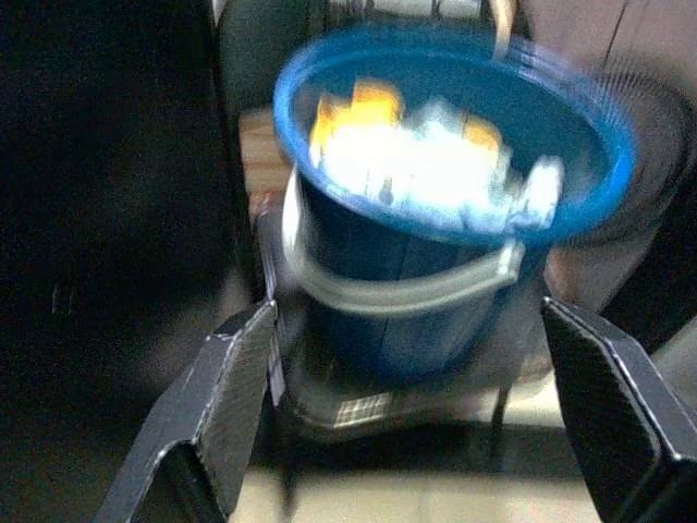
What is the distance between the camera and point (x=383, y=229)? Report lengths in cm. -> about 32 cm
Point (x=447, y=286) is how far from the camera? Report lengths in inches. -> about 14 in
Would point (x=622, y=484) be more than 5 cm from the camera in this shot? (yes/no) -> yes
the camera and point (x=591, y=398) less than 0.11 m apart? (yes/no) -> yes
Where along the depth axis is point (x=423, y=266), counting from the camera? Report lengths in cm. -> about 34 cm
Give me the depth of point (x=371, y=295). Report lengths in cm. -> about 39 cm
